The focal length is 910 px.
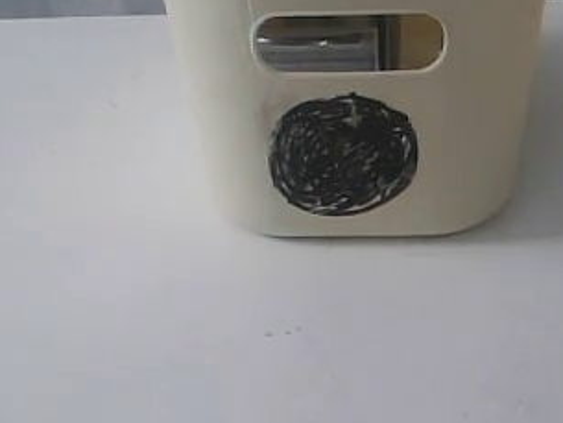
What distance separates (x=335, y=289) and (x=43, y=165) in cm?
20.6

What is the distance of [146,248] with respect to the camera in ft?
1.474

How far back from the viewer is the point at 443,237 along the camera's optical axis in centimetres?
44.2

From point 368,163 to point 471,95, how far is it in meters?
0.055

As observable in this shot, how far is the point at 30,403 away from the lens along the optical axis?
358mm

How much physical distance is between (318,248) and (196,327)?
0.261ft

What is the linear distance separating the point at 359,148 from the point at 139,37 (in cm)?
32.3

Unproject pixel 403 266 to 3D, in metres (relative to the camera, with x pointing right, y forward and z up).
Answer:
(0.057, 0.422, -0.026)

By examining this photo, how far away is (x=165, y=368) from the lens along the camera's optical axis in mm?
372

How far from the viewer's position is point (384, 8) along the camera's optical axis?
36.2 cm

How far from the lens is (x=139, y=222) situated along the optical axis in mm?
470

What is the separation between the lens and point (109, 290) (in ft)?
1.381

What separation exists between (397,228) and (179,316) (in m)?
0.113

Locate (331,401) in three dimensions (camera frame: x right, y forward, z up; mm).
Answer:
(19, 348, -74)

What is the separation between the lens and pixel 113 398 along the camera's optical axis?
0.359 metres

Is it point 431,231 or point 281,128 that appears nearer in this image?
point 281,128

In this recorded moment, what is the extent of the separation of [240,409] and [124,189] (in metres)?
0.189

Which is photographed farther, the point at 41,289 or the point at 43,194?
the point at 43,194

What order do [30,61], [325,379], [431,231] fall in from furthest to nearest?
[30,61] > [431,231] > [325,379]

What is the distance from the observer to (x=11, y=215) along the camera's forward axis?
484mm

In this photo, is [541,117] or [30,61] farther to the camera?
[30,61]

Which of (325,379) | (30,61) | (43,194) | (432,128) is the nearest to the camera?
(325,379)

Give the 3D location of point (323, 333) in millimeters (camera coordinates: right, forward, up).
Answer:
(18, 384, -52)
